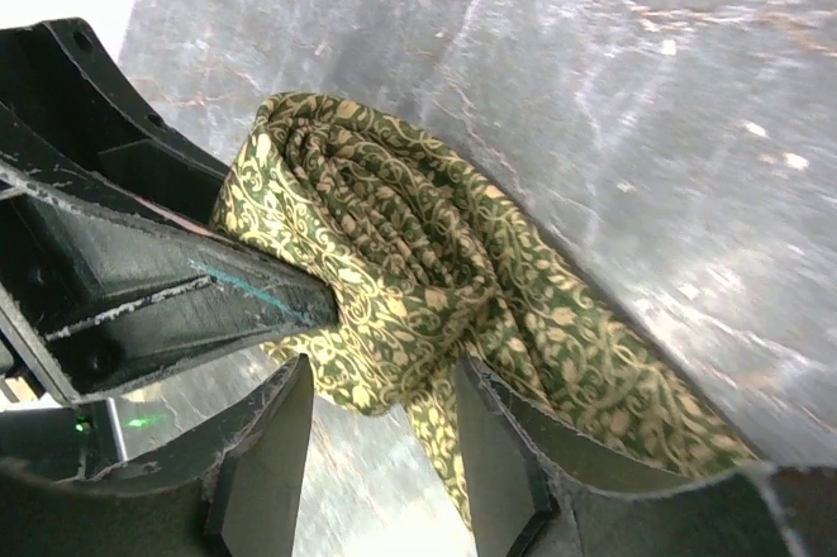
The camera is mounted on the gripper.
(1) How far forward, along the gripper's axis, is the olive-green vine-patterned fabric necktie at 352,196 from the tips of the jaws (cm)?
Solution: 3.6
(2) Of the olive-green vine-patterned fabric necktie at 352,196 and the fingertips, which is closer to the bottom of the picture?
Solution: the fingertips
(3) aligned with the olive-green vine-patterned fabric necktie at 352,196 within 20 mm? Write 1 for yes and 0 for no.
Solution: 0
